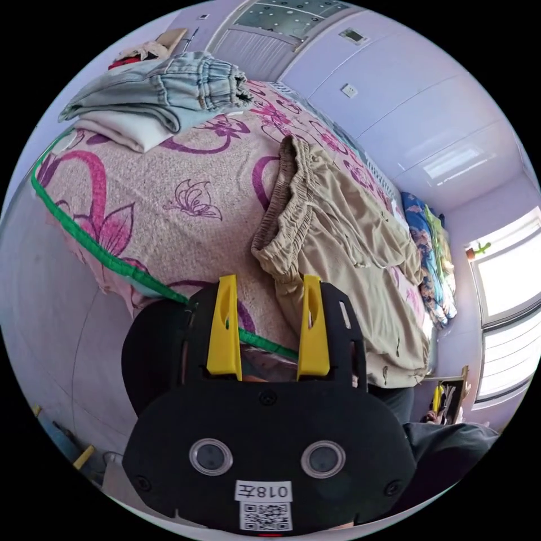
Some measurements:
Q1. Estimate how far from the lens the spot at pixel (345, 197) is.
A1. ~15.0 in

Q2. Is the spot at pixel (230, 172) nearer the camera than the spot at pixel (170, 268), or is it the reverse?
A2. The spot at pixel (170, 268)

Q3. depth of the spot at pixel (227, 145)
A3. ~8.4 in

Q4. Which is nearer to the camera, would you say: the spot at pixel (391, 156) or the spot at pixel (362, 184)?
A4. The spot at pixel (362, 184)

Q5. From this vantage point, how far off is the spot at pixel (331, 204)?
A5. ~11.4 in

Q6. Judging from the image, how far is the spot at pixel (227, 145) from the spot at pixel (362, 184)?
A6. ~24.2 in

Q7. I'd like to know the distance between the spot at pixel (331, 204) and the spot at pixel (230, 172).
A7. ~7.9 in

